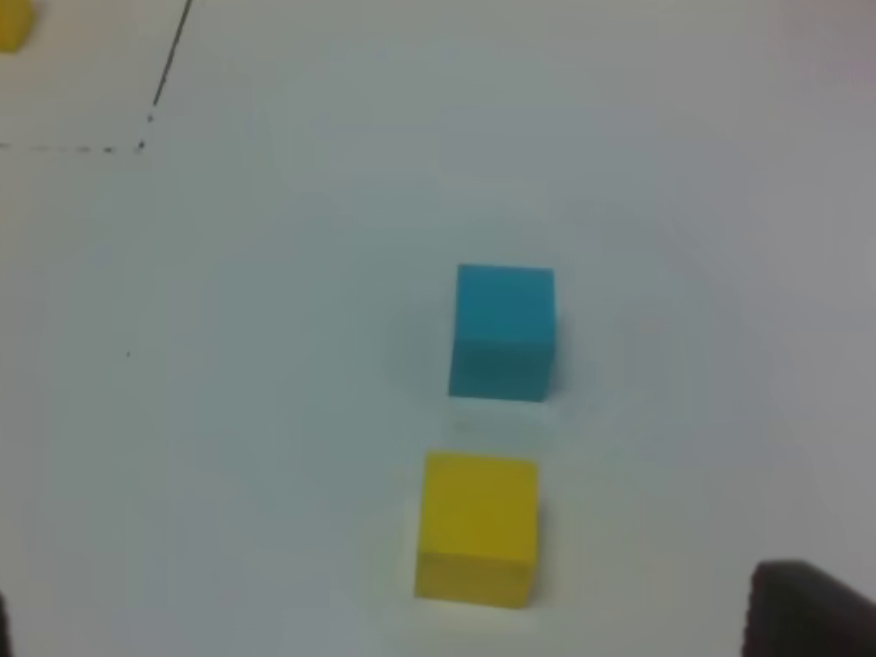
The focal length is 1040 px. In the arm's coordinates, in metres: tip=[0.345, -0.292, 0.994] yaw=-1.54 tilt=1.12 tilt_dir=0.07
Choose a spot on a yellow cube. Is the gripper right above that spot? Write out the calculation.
Yellow cube: pixel (478, 528)
Spot straight below the gripper: below the image
Offset right in the image: about 0.037 m
Offset up in the image: about 0.133 m
Image right, in the arm's axes = (cos(yaw), sin(yaw)) = (cos(-1.54), sin(-1.54)) = (0.031, -1.000)
Image up, in the arm's axes = (-sin(yaw), cos(yaw)) = (1.000, 0.031)
Move = offset right * image right + offset up * image up = 0.037 * (0.031, -1.000) + 0.133 * (1.000, 0.031) = (0.134, -0.033) m
Target = tip + move = (0.345, -0.292) + (0.134, -0.033) = (0.479, -0.325) m
Length of the move = sqrt(0.134^2 + (-0.033)^2) = 0.138 m
Lined up (within 0.02 m)? 0.138 >= 0.02, so no
